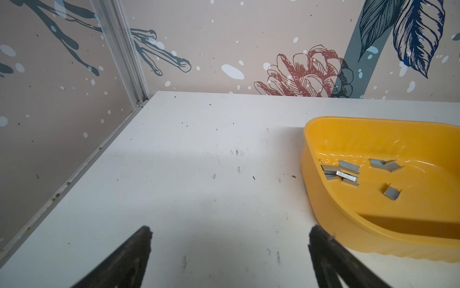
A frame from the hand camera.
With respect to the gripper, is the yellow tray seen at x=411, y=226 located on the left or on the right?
Right.
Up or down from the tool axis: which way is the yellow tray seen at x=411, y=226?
Down.
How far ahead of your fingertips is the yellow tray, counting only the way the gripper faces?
Approx. 65 millimeters.
